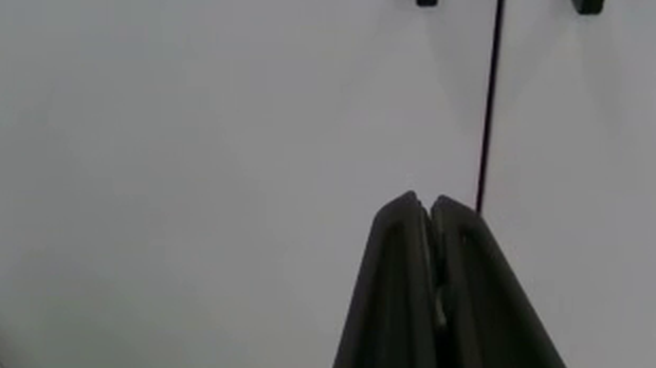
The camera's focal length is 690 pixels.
[request] Work out how far the white cabinet doors located at (132, 108) is from the camera's viewpoint.
(A) 862 mm
(B) 183 mm
(C) 397 mm
(D) 1873 mm
[reply] C
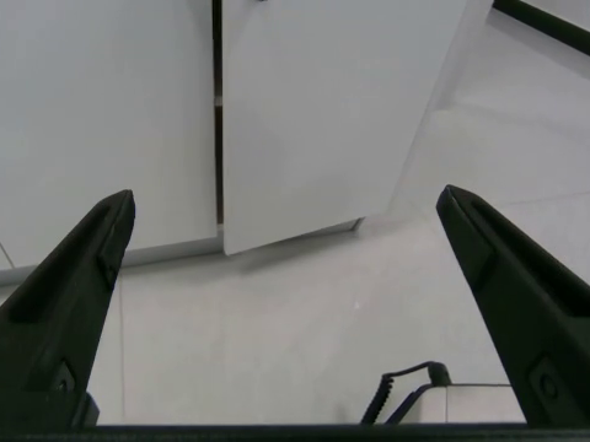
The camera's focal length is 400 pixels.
[request] Work out how far the door located at (336, 111) is from the camera's viewpoint.
(A) 1146 mm
(B) 667 mm
[reply] B
